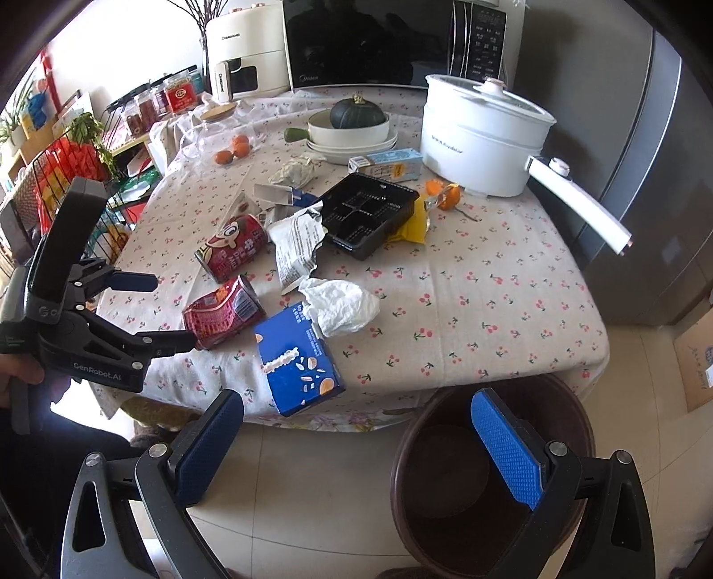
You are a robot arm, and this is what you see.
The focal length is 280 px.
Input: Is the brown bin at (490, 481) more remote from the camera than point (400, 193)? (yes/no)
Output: Yes
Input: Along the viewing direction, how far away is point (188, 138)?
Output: It's 54.2 cm away.
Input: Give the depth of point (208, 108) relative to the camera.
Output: Roughly 49.3 cm from the viewpoint.
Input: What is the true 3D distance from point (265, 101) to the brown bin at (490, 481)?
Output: ~97.9 cm
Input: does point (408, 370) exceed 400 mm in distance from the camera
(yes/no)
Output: No
